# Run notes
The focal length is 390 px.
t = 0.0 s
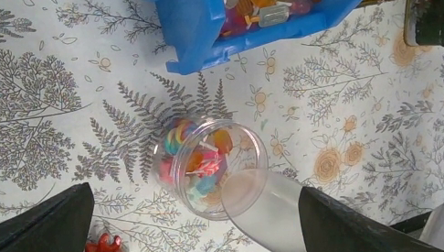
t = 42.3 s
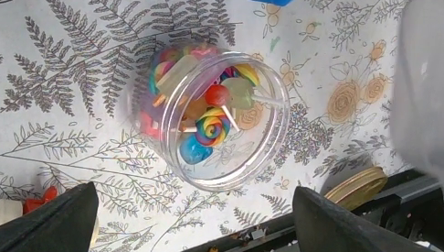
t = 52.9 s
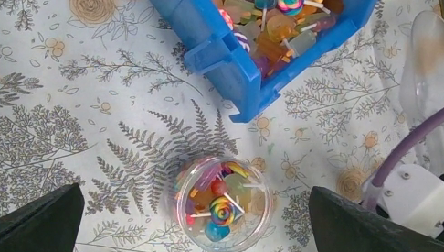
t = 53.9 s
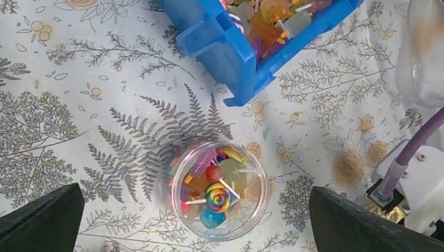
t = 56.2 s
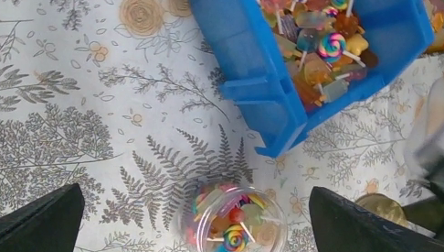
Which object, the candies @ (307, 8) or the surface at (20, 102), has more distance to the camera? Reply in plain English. That would be the candies @ (307, 8).
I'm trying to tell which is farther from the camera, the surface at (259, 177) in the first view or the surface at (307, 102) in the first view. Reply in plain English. Farther: the surface at (307, 102) in the first view
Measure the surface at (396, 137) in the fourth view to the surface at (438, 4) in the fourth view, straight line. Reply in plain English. 15.4 cm
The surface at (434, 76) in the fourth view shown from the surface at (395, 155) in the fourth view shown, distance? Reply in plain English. The distance is about 19.6 cm.
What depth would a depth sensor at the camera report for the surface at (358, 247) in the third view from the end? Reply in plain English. 10.4 cm, roughly.
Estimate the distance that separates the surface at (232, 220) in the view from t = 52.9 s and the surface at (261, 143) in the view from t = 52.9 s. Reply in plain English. My estimate is 8.8 cm.
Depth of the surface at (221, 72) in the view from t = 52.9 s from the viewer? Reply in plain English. I'd say 33.5 cm.
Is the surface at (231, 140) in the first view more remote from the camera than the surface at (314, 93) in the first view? No
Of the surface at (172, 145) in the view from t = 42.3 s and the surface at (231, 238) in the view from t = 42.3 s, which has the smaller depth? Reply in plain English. the surface at (172, 145) in the view from t = 42.3 s
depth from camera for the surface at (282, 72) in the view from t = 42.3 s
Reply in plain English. About 31.8 cm from the camera.
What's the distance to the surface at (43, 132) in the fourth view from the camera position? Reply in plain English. I'd estimate 32.9 cm.
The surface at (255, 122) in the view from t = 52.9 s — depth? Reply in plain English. Its depth is about 40.3 cm.
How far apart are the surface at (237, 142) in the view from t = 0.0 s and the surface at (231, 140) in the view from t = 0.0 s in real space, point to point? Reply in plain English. Approximately 1.3 cm.
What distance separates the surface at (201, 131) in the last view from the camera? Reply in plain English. It's roughly 38.2 cm from the lens.
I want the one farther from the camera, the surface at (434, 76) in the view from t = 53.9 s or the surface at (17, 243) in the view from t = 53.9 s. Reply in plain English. The surface at (434, 76) in the view from t = 53.9 s is farther.
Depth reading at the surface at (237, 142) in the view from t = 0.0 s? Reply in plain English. It's roughly 38.4 cm from the lens.
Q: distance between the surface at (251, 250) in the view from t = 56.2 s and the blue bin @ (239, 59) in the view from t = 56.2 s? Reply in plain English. That's roughly 18.1 cm.
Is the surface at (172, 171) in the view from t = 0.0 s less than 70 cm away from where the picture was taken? Yes
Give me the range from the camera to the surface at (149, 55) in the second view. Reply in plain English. That's 25.2 cm.
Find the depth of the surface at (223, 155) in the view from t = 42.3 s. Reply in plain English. That's 31.5 cm.
